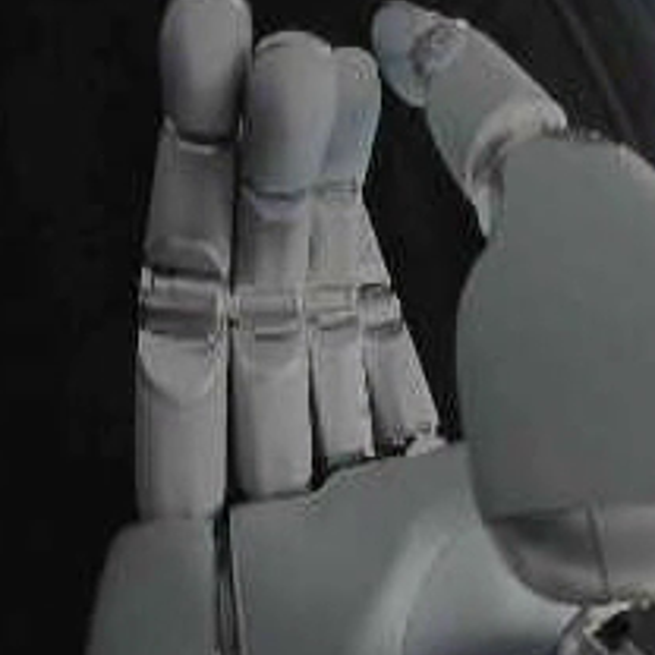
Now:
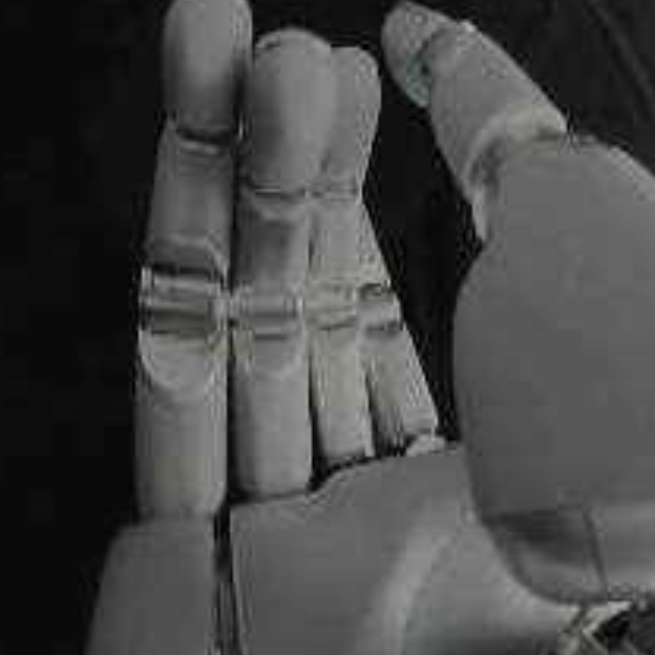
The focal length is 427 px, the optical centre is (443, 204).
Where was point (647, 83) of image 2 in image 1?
[603, 72]
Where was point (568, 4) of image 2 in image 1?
out of view
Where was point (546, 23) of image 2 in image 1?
[500, 6]
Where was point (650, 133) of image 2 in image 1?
[606, 122]
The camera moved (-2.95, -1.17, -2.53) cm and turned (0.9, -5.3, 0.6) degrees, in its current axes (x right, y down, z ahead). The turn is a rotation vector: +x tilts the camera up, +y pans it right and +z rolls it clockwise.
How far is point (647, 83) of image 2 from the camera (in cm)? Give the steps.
Match in image 1: (603, 72)
Lens distortion: too large to triangulate
Estimated depth ≈ 121.8 cm
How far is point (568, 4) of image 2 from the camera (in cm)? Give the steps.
Match in image 1: out of view, so can't triangulate
Estimated depth ≈ 101.0 cm
